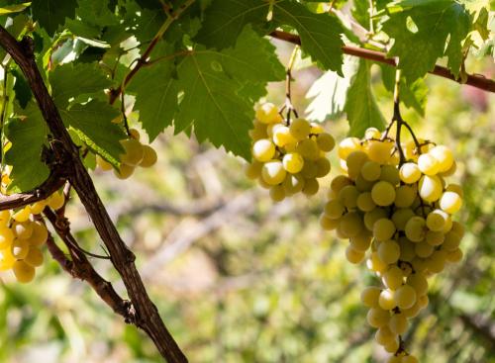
Prompt: I want to know how far the brown branch at (89, 276) is from the camera. Give it in centimeters. No need to be exact. Format: JSON
Response: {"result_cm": 81}

Prompt: What distance is there between the grape stem at (288, 88) and the small grape bunch at (287, 153)? Give it in centimeters. No need to be exact. Format: JSON
Response: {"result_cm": 5}

Prompt: The small grape bunch at (287, 153) — how wide is it in reality? Give it in centimeters. No need to be exact. Format: JSON
Response: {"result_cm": 7}

Prompt: Need to know how long the grape stem at (288, 88) is before moving on. Give it in centimeters. No need to be exact. Format: JSON
Response: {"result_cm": 6}

Prompt: What's the distance to the small grape bunch at (287, 153) from the camera position? Give it in centimeters. No need to be exact. Format: JSON
Response: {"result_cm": 92}

Prompt: Estimate depth: the green leaf at (224, 90). Give it in centimeters. No need to be exact. Format: JSON
Response: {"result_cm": 89}

